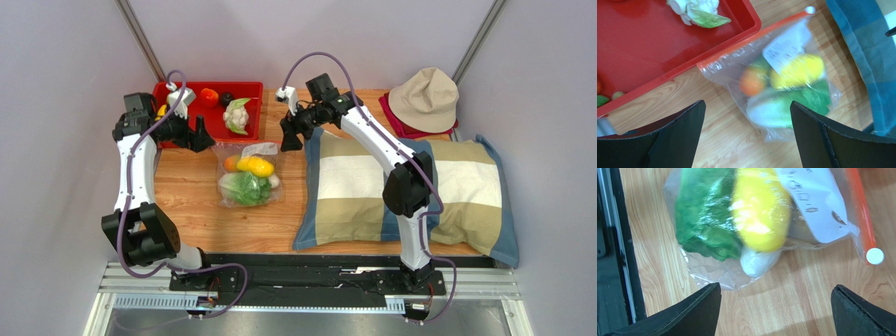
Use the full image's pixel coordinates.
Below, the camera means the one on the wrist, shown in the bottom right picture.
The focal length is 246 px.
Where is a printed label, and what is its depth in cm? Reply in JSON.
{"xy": [806, 187], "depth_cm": 23.6}
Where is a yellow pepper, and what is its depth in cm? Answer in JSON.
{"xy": [761, 210], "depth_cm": 24.9}
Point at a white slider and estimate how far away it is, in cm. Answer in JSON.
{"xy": [874, 256], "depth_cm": 22.3}
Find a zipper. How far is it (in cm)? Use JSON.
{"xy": [864, 217], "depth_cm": 23.6}
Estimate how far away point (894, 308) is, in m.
0.305
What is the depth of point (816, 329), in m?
0.330
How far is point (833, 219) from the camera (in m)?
0.242
